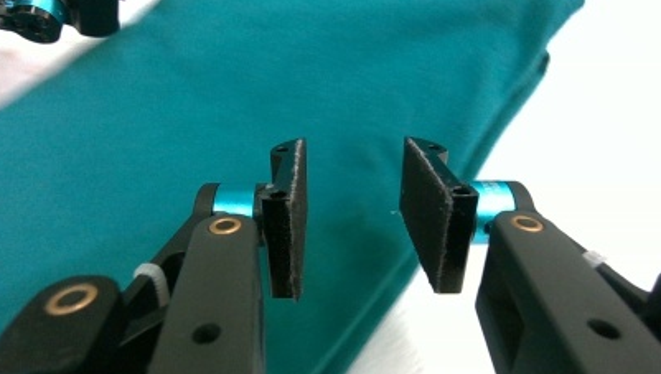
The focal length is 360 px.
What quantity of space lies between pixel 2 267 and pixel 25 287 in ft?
0.051

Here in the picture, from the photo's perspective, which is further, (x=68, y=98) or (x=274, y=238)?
(x=68, y=98)

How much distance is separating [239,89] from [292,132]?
0.136ft

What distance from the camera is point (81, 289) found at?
0.055 meters

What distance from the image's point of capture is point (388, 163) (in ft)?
0.556

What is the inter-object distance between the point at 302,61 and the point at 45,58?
0.514 feet

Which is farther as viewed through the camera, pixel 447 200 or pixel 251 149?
pixel 251 149

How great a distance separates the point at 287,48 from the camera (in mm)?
202

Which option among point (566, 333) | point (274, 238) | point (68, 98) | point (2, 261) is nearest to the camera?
point (566, 333)

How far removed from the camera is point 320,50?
0.200 meters

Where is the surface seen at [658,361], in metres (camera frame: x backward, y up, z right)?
(-0.045, -0.022, 0.041)

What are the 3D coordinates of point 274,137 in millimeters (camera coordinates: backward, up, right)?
(-188, 26, -29)

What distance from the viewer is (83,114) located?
192mm

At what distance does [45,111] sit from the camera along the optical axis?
0.192 m

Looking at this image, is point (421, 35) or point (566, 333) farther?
point (421, 35)

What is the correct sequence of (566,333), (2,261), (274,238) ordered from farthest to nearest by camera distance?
(2,261) → (274,238) → (566,333)

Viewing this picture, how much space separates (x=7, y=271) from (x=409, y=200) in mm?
187

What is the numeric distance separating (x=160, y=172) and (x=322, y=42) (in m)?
0.113

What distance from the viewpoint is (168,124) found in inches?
7.58

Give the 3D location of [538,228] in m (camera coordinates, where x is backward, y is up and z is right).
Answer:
(-0.072, -0.008, 0.042)

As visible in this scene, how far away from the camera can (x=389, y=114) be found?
178mm

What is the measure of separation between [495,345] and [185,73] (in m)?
0.199

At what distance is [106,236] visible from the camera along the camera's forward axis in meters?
0.173
